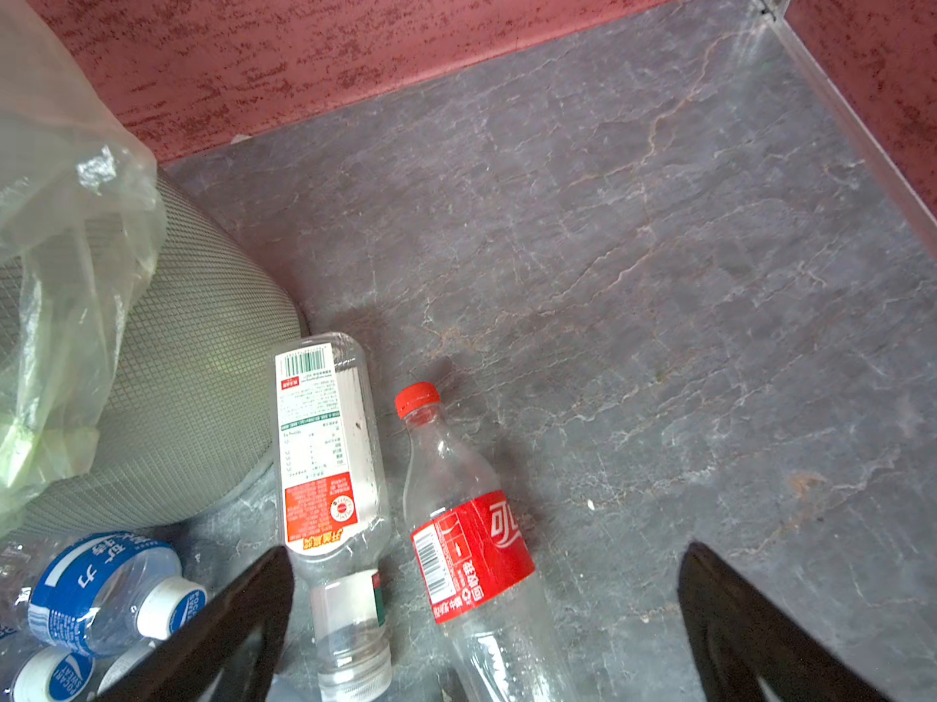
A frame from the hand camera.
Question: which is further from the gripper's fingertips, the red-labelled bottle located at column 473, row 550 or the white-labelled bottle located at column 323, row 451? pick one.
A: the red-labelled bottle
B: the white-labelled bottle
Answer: B

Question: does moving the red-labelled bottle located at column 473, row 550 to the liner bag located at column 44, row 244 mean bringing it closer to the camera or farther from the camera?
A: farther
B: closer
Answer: B

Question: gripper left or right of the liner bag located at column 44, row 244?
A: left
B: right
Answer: B

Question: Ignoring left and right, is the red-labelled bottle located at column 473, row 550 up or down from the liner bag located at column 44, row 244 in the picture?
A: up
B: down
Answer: B

